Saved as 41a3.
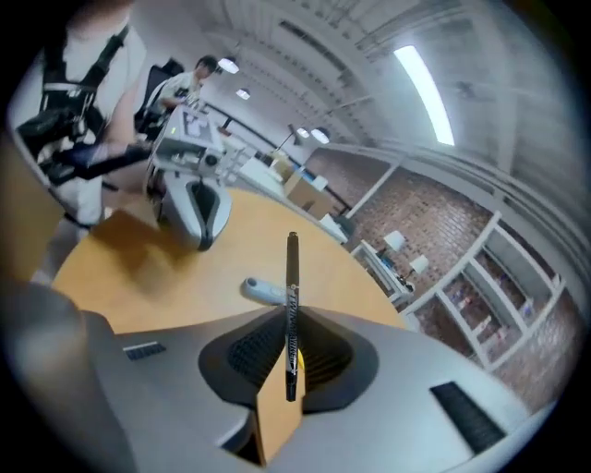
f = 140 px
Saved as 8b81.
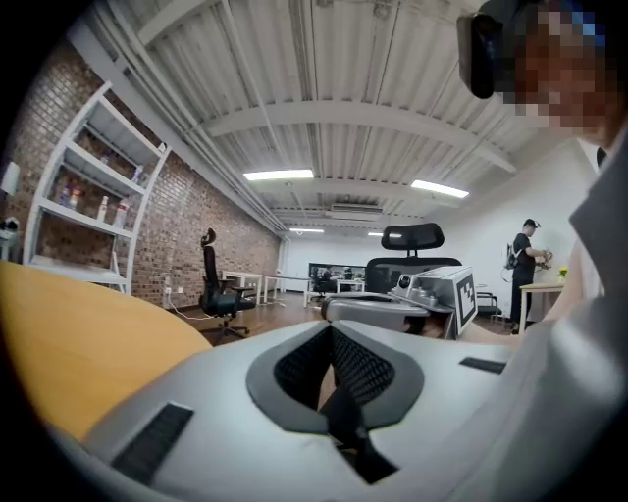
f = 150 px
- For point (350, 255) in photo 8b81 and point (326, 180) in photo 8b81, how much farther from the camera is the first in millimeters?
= 1895
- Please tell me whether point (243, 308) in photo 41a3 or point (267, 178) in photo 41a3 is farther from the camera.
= point (267, 178) in photo 41a3
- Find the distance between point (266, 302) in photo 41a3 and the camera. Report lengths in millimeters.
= 208
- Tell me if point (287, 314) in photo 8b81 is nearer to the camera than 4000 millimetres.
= yes
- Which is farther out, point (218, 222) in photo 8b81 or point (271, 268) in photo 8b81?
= point (271, 268) in photo 8b81
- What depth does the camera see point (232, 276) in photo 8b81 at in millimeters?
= 2848
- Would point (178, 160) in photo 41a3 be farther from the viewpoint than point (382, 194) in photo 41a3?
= no
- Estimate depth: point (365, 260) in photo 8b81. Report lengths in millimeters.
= 4857
